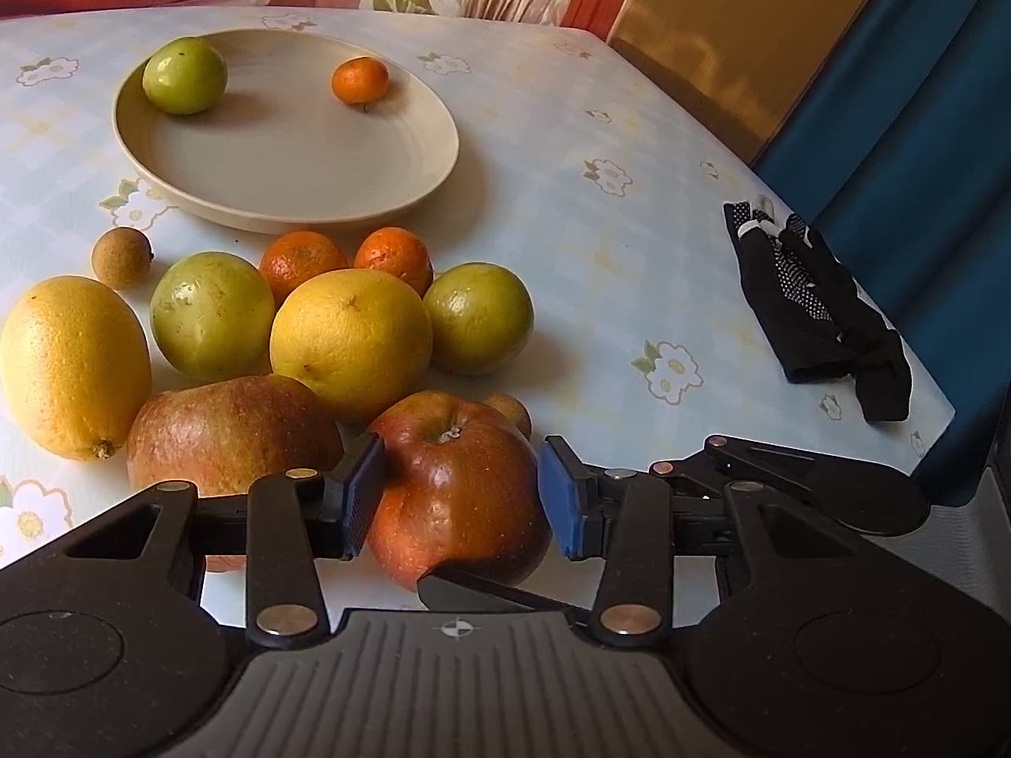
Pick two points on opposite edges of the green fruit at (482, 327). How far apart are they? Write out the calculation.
True size ≈ 4.4 cm
Edge pixels: (472, 263), (489, 372)
Size in the image = √((489 - 472)² + (372 - 263)²) = 110 px
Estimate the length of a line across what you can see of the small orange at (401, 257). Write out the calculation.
True size ≈ 3.1 cm
Edge pixels: (364, 241), (432, 271)
Size in the image = √((432 - 364)² + (271 - 241)²) = 74 px
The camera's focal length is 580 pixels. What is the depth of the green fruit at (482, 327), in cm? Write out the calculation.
Depth = focal length × true size / size in the image = 580 × 4.4 / 110 = 23.2 cm
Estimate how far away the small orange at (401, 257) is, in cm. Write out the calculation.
Depth = focal length × true size / size in the image = 580 × 3.1 / 74 = 24.3 cm
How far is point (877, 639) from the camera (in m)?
0.046
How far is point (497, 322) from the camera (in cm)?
22.8
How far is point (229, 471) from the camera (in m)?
0.136
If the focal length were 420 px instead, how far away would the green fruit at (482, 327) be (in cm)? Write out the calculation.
Depth = focal length × true size / size in the image = 420 × 4.4 / 110 = 16.8 cm
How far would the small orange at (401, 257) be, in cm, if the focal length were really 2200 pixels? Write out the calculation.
Depth = focal length × true size / size in the image = 2200 × 3.1 / 74 = 92.2 cm
